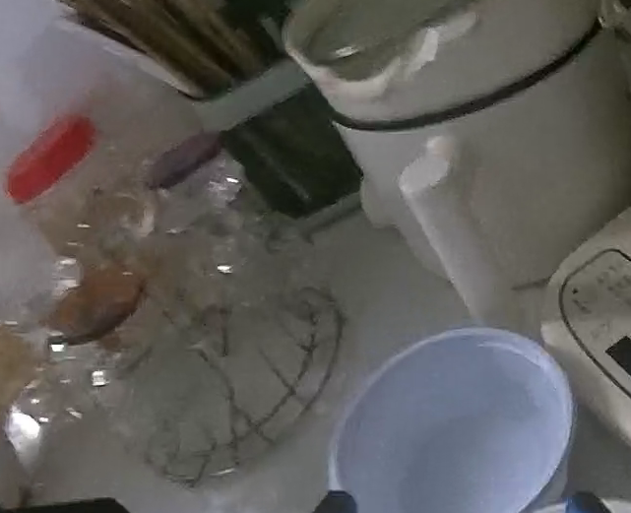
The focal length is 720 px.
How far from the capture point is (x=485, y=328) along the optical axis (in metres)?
0.35

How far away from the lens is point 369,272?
506 mm

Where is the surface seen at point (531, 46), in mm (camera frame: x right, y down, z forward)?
(99, -102, 325)

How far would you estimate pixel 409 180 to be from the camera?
323 millimetres

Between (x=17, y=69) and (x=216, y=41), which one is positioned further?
(x=17, y=69)

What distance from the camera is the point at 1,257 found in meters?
0.67

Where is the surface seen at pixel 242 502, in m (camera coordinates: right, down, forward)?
(-0.047, 0.144, 0.413)

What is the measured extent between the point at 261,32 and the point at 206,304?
22.6 cm

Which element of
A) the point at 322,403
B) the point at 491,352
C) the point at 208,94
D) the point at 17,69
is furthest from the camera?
the point at 17,69

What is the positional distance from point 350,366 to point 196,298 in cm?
10.7

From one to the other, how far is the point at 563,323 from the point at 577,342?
16 millimetres

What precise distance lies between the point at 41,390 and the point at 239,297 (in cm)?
31.3

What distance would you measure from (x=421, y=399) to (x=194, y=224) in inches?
6.40

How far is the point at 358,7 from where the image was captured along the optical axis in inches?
14.81

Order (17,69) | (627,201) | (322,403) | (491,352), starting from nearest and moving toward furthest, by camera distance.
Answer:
(491,352) → (627,201) → (322,403) → (17,69)

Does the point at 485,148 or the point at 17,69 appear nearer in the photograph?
the point at 485,148

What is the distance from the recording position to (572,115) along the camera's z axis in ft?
1.15

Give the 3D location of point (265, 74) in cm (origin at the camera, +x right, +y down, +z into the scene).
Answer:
(-3.8, -12.7, 49.9)

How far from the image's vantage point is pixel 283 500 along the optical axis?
1.304ft

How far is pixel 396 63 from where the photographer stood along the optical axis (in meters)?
0.33

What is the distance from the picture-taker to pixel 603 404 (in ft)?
0.98

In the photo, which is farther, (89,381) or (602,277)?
(89,381)

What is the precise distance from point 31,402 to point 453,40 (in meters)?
0.51
